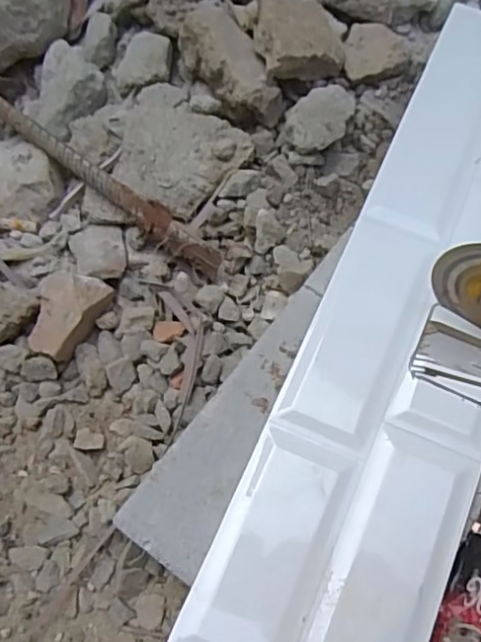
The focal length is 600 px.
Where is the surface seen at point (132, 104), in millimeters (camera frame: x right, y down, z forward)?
(-101, -199, 604)

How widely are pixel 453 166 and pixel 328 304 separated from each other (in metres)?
0.167

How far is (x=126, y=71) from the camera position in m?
0.618

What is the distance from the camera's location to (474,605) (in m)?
0.427

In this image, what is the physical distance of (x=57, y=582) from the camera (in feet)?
1.456

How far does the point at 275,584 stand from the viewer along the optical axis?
0.366 m

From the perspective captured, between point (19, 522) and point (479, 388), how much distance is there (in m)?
0.372

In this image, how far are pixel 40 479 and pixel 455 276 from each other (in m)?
0.358

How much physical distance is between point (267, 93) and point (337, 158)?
84mm

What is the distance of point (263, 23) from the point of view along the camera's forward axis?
558 millimetres

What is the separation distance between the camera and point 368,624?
35.4 centimetres

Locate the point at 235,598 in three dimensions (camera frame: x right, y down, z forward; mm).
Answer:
(-3, 177, 361)

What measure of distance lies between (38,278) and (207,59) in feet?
0.819

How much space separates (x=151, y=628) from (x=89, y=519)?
0.098m

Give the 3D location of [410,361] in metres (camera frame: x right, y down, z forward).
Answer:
(0.124, 0.033, 0.435)

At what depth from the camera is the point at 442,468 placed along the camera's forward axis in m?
0.405

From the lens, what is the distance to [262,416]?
424 millimetres

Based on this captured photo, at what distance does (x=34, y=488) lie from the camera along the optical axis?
18.89 inches

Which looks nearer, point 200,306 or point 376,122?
point 200,306

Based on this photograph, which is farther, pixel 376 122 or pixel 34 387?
pixel 376 122
